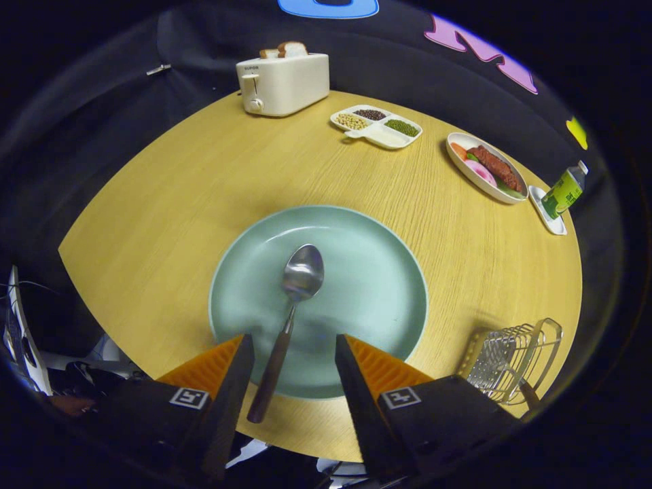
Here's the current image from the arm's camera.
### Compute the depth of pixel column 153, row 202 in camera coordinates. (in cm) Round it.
approximately 27 centimeters

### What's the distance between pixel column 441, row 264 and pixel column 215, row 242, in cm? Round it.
approximately 27 centimeters

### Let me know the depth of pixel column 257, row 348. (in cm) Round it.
approximately 17 centimeters

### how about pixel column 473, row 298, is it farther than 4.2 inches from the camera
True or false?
true

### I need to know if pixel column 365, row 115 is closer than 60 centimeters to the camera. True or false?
true

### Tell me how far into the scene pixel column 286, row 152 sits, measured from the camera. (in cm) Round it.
approximately 33 centimeters

